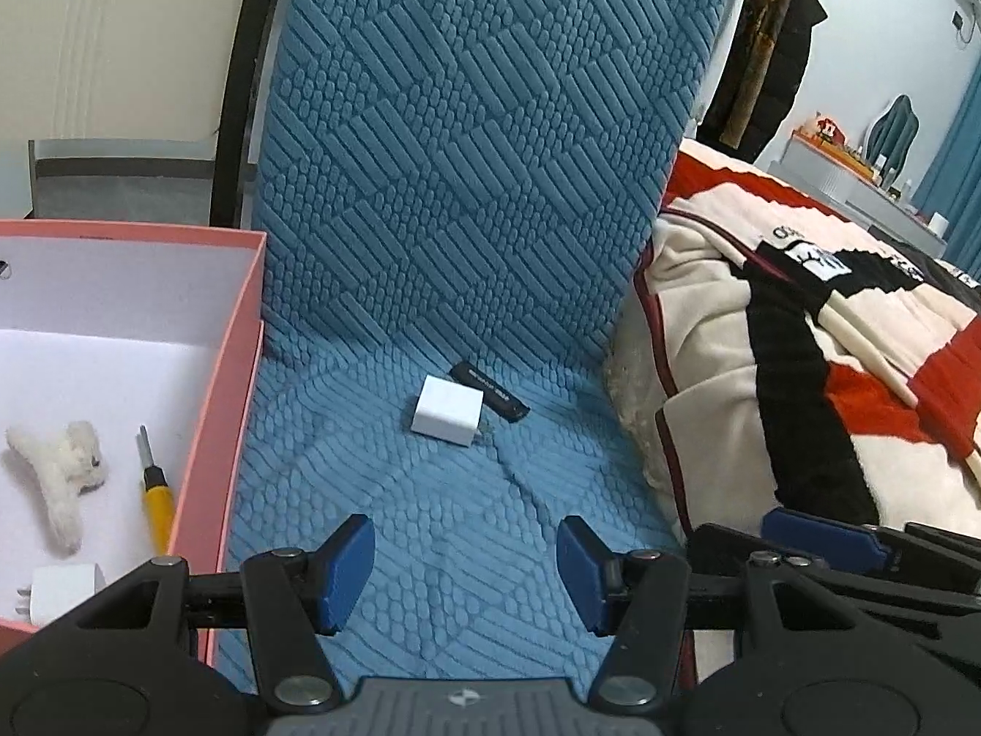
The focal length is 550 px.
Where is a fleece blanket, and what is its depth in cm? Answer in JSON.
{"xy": [795, 365], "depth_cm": 38.2}
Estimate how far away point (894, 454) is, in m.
0.313
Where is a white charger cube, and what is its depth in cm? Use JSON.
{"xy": [449, 407], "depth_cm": 45.4}
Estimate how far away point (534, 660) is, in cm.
32.4
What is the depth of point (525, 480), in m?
0.448
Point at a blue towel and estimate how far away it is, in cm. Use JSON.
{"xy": [477, 113], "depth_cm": 40.3}
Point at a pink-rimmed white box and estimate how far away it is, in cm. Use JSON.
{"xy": [38, 324], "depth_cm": 40.4}
